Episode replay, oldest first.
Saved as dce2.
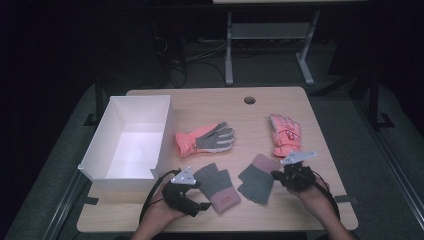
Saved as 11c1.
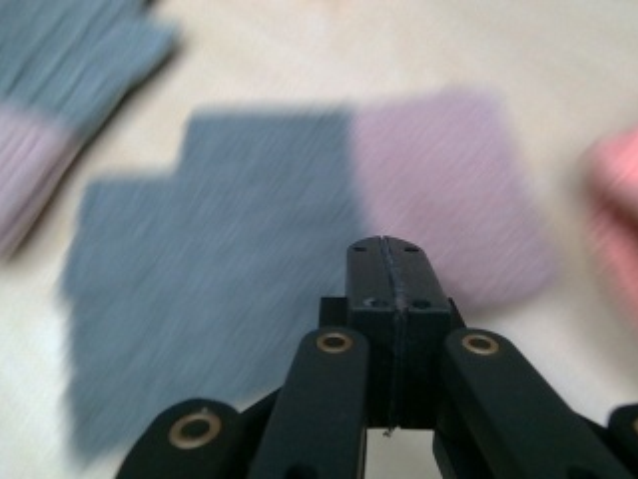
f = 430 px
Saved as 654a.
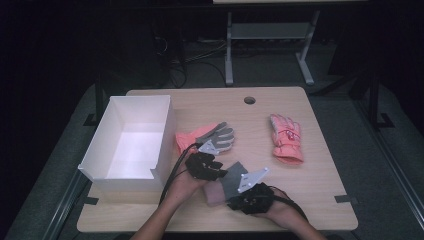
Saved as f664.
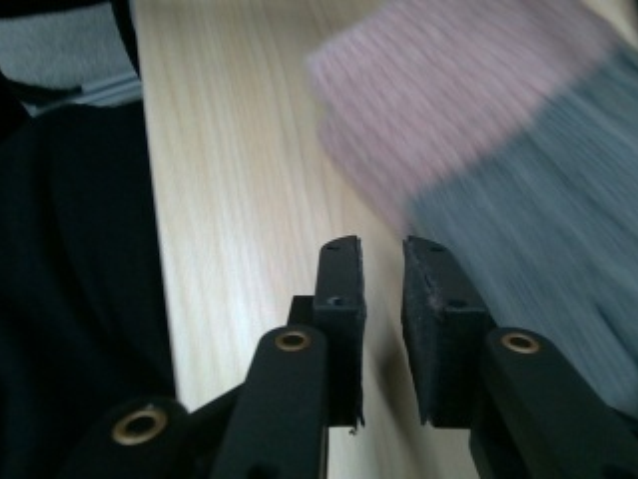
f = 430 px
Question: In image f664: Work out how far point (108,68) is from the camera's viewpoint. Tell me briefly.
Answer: The camera sees point (108,68) at a depth of 81.6 centimeters.

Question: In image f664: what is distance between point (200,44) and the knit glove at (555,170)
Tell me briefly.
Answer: The knit glove at (555,170) lies at a distance from point (200,44) of about 15.5 centimeters.

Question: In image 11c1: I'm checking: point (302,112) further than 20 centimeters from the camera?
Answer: No

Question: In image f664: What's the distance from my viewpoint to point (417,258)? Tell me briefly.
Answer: Seen from the camera, point (417,258) lies at a depth of 8.5 centimeters.

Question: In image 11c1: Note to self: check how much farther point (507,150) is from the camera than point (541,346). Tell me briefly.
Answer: With point (541,346) set to zero depth, point (507,150) sits at 2.7 centimeters.

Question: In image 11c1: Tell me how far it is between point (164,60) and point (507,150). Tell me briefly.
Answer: A straight line from point (164,60) to point (507,150) would be 14.0 centimeters long.

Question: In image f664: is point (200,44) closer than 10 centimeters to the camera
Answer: No

